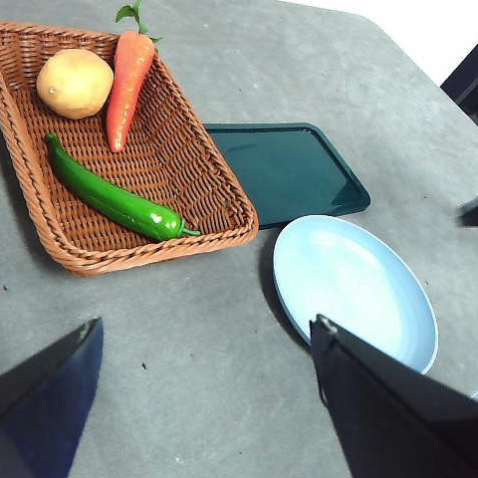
If this photo were rotated a quarter turn anticlockwise, which part would the yellowish potato end up in, bottom or top?
[1] top
[2] bottom
=> [2] bottom
Starting your eye at the yellowish potato in the image and moving it to the pepper located at [153, 219], does your gaze move left or right?
[1] left
[2] right
=> [2] right
If this photo were printed on thin paper and viewed from the front, which side would the carrot be on, left or right?
[1] left
[2] right
=> [1] left
